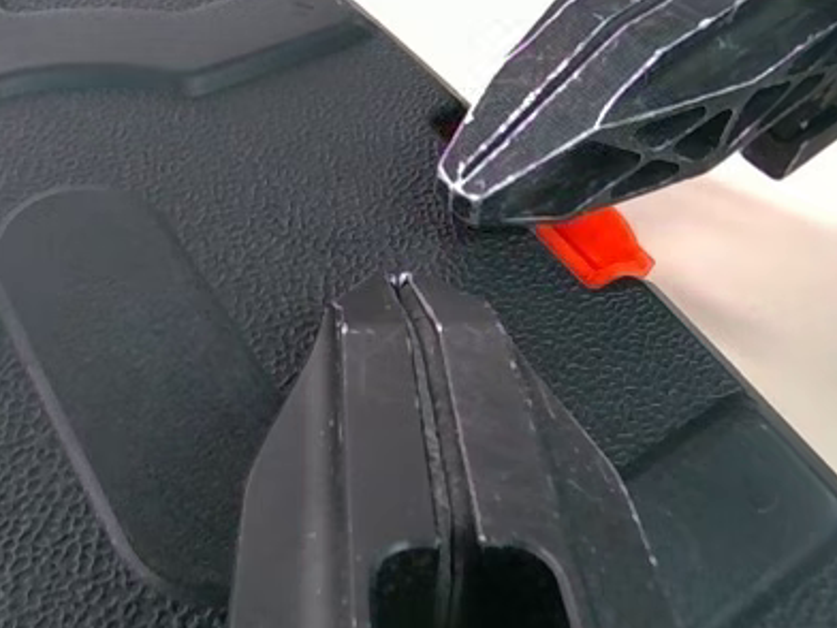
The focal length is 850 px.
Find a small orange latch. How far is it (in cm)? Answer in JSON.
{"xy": [596, 242], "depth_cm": 12.0}
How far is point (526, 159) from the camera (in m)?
0.109
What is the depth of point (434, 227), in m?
0.121
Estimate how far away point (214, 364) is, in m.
0.101
